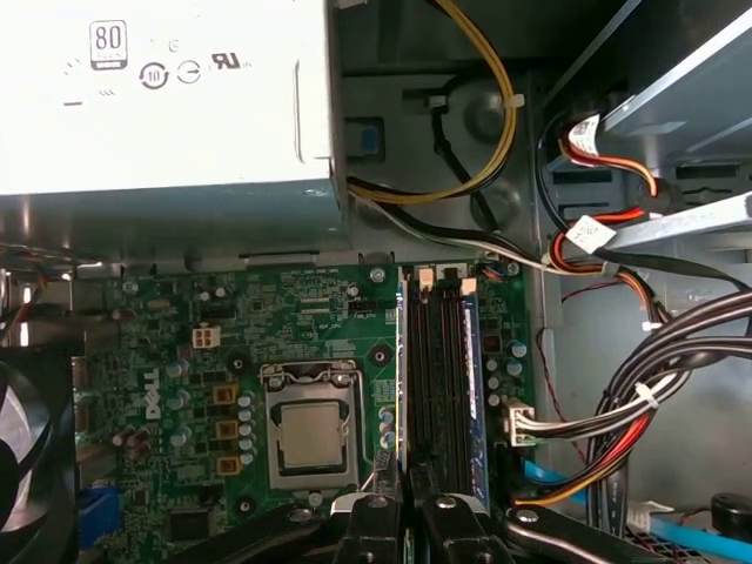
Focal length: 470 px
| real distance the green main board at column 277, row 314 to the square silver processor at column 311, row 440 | 3 in |
